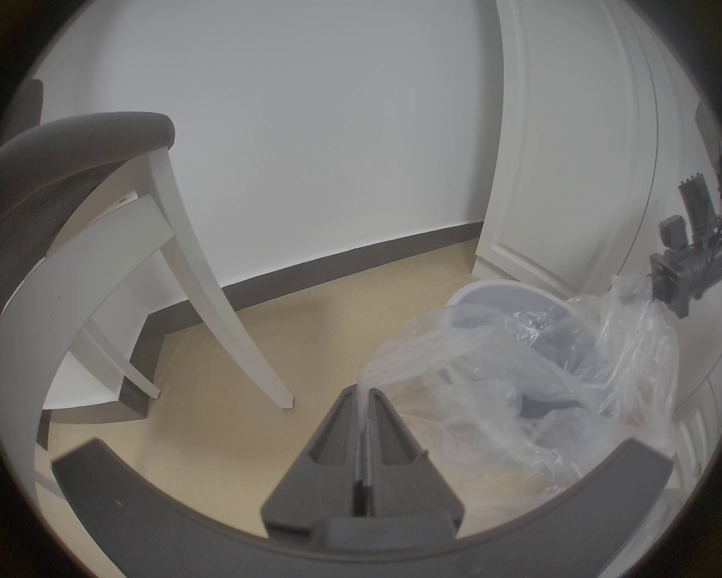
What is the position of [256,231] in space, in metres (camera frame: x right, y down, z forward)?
(-0.269, -0.150, 0.457)

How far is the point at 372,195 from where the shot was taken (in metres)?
0.549

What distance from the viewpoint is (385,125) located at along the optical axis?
435mm

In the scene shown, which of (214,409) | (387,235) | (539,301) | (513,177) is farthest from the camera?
(387,235)

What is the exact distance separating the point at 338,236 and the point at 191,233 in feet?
1.537

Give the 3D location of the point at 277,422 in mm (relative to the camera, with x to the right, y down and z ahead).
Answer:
(-153, 247, 302)

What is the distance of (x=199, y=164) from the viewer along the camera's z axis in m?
0.303

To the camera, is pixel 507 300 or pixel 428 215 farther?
pixel 428 215

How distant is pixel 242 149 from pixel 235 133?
1.61 inches

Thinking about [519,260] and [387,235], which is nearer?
[519,260]

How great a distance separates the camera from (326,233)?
0.555 metres

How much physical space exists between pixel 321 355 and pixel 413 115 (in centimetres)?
70.5

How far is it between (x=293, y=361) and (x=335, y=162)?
0.500 metres

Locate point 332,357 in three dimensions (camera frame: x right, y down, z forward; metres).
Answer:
(-0.061, 0.152, 0.419)

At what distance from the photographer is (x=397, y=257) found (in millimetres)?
734

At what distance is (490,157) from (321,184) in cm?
75.2

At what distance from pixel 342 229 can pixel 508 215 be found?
1.586 ft

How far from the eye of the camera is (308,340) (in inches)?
18.00

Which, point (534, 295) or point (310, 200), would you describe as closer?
point (534, 295)

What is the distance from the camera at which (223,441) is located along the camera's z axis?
25.8cm

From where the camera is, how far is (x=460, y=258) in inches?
29.39

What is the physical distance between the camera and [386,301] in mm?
562

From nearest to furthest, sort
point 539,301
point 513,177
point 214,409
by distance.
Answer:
point 539,301 → point 214,409 → point 513,177
